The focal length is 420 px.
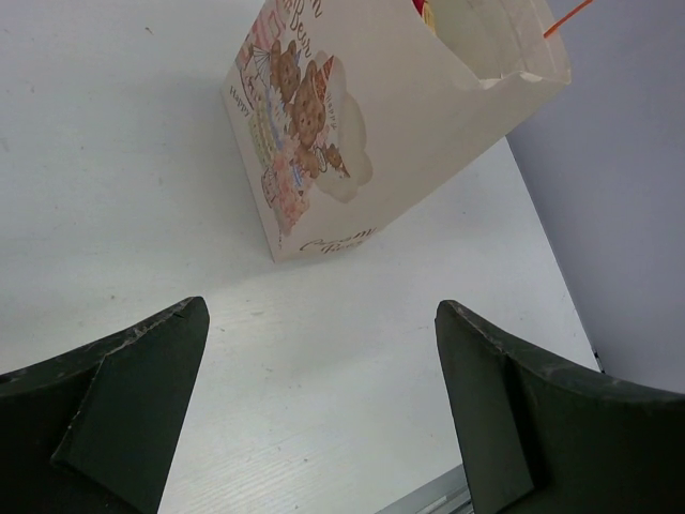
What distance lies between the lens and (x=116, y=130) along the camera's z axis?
1.266 ft

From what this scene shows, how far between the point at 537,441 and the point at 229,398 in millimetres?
325

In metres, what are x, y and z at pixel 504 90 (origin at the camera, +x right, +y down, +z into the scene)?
(0.096, -0.096, 0.235)

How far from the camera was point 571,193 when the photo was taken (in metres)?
0.724

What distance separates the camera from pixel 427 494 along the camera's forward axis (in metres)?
0.431

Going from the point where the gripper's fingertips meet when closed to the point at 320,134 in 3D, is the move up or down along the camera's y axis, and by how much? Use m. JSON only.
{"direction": "up", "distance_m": 0.114}

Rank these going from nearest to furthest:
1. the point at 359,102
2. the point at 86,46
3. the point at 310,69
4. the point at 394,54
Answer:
the point at 394,54
the point at 359,102
the point at 310,69
the point at 86,46

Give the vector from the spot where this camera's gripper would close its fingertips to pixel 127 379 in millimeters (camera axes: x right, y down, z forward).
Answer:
(-42, 10, -54)

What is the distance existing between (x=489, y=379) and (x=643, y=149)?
718 millimetres

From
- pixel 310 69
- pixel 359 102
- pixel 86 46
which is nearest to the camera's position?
pixel 359 102

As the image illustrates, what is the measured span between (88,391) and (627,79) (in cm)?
81.0

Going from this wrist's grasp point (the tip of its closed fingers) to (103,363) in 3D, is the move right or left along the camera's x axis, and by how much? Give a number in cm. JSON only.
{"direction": "left", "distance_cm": 4.3}

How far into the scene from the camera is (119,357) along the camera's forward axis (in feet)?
0.303

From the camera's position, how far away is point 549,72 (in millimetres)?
289

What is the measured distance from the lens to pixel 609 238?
0.683 metres

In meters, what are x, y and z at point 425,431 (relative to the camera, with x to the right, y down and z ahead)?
(0.099, 0.185, 0.455)

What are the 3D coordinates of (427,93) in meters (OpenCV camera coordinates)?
(0.052, -0.094, 0.235)

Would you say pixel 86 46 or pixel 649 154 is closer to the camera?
pixel 86 46

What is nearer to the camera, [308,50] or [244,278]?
[308,50]

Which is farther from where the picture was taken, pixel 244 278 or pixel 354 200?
pixel 244 278

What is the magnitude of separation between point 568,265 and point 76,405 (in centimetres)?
80.8

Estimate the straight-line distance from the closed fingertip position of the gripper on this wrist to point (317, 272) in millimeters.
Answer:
301

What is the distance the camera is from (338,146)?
12.07 inches

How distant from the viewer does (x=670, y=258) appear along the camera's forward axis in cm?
62.2

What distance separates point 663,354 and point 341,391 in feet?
1.800

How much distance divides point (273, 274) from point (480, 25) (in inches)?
11.01

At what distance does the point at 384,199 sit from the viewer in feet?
1.130
